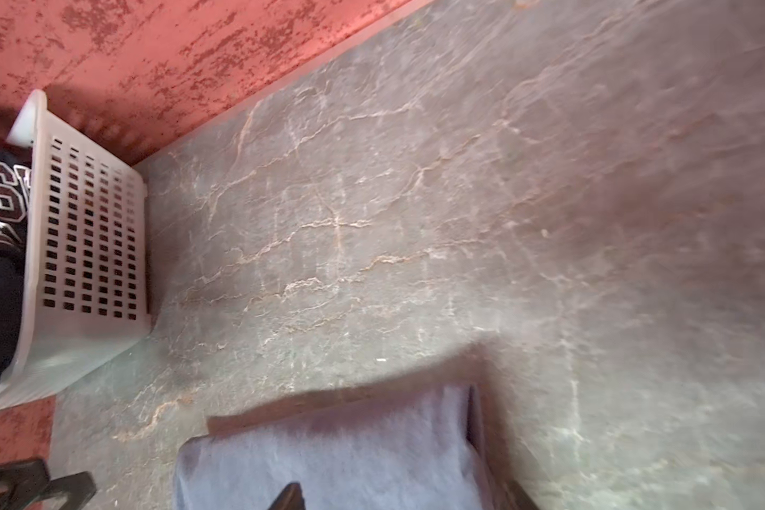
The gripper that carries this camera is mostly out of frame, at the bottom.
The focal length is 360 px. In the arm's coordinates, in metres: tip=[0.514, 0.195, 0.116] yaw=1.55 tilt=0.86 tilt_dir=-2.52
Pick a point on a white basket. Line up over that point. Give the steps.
White basket: pixel (84, 294)
Spot straight below the gripper: (509, 445)
Offset right in the picture ~ -0.360 m
Offset up in the picture ~ 0.100 m
Picture right, in the arm's axes = (cos(yaw), sin(yaw)) = (cos(1.55), sin(1.55)) = (0.021, 1.000)
Picture up, in the arm's axes = (-sin(yaw), cos(yaw)) = (-1.000, 0.021)
Move = offset right * picture right + offset up * picture up = -0.360 * (0.021, 1.000) + 0.100 * (-1.000, 0.021) = (-0.108, -0.358) m
Target = tip + move = (0.514, 0.195) + (-0.108, -0.358) = (0.406, -0.163) m
Length of the move = sqrt((-0.108)**2 + (-0.358)**2) = 0.374 m
Lined up to begin with (within 0.02 m)? 0.374 >= 0.02, so no
